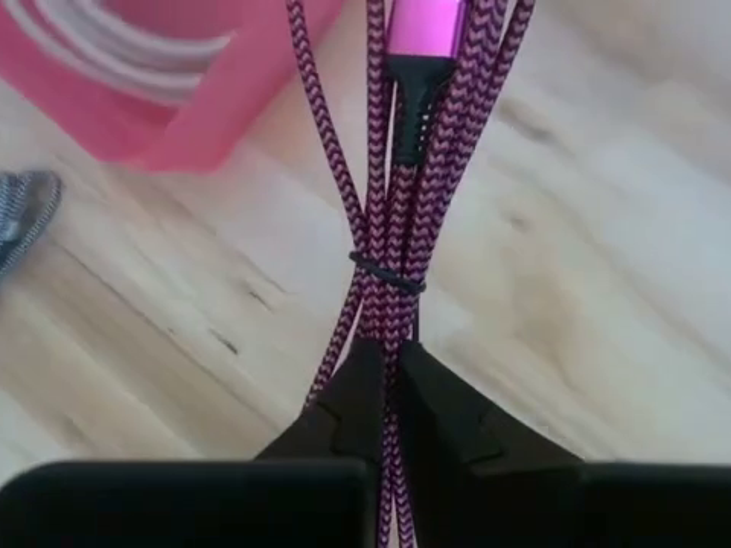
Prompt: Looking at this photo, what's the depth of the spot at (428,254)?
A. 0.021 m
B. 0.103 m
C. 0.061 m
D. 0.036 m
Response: B

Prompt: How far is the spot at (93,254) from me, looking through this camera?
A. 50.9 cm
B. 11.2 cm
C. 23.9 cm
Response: C

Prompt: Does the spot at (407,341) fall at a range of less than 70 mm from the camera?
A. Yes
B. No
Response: B

